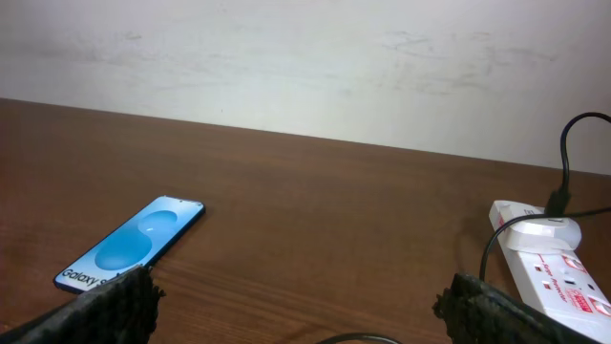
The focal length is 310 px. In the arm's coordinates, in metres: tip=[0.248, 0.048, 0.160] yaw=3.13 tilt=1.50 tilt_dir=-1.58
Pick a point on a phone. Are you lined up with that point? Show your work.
Phone: at (132, 247)
Going straight down, the gripper lands: below the image
Offset right in the image ≈ -0.184 m
Offset up in the image ≈ 0.186 m
Image right, in the arm's axes = (cos(yaw), sin(yaw)) = (cos(3.13), sin(3.13)) = (-1.000, 0.012)
Image up, in the arm's axes = (-sin(yaw), cos(yaw)) = (-0.012, -1.000)
Move = offset right * image right + offset up * image up = -0.184 * (-1.000, 0.012) + 0.186 * (-0.012, -1.000) = (0.182, -0.188) m
New position = tip + move = (0.248, 0.048) + (0.182, -0.188) = (0.430, -0.140) m
Distance to move = sqrt(0.182^2 + (-0.188)^2) = 0.262 m
Lined up (within 0.02 m)? 0.262 >= 0.02, so no
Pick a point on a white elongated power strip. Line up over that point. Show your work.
White elongated power strip: at (558, 290)
Going straight down, the gripper lands: below the image
Offset right in the image ≈ 0.233 m
Offset up in the image ≈ 0.127 m
Image right, in the arm's axes = (cos(yaw), sin(yaw)) = (cos(3.13), sin(3.13)) = (-1.000, 0.012)
Image up, in the arm's axes = (-sin(yaw), cos(yaw)) = (-0.012, -1.000)
Move = offset right * image right + offset up * image up = 0.233 * (-1.000, 0.012) + 0.127 * (-0.012, -1.000) = (-0.235, -0.124) m
New position = tip + move = (0.248, 0.048) + (-0.235, -0.124) = (0.013, -0.076) m
Distance to move = sqrt((-0.235)^2 + (-0.124)^2) = 0.266 m
Lined up already (within 0.02 m)? 0.266 >= 0.02, so no
